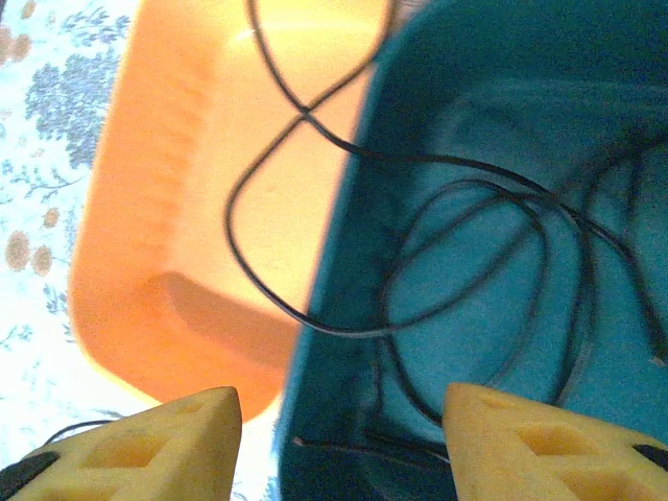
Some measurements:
Q1. vertical offset, wrist-cam image, gripper line to the teal bin @ (438,136)
Use a full sentence.
A1. In the tool frame, the up-or-down offset from the tool line to the teal bin @ (438,136) is 4 cm up.

Q2. Relative to my fingertips, how far to the side is the teal bin @ (438,136)? Use a full sentence.
A2. To line the gripper up with the teal bin @ (438,136), it needs to move 5 cm right.

Q3. Tell me the along-axis distance from the gripper's tips to the teal bin @ (438,136). Use a full sentence.
A3. The teal bin @ (438,136) lies ahead of the gripper tips, along the gripper axis, by 14 cm.

Q4. tool tip to the orange bin @ (188,209), distance please
Use a full sentence.
A4. The orange bin @ (188,209) sits 23 cm from the gripper's fingertips.

